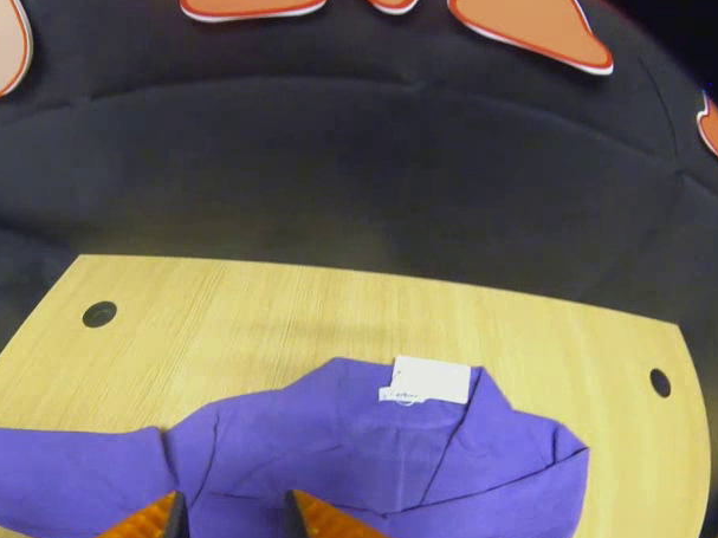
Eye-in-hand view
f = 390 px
1. Under 7.2 inches from the camera, the point at x=65, y=404? Reply YES or NO.
NO
2. In this picture, how far from the camera is the point at x=375, y=516? Tell me briefly.
The camera is 10.1 inches from the point at x=375, y=516.
3. Estimate how far from the lens the point at x=298, y=105 is. Tell me briefly.
The depth is 12.8 inches.
4. Camera-to-point at x=497, y=520 range? Tell me briefly.
Approximately 10.2 inches.
5. For this image, is the point at x=451, y=291 less than 9 inches away from the camera? Reply YES or NO.
NO
6. Give me the depth of the point at x=362, y=404. Tell me briefly.
Looks like 14.2 inches.
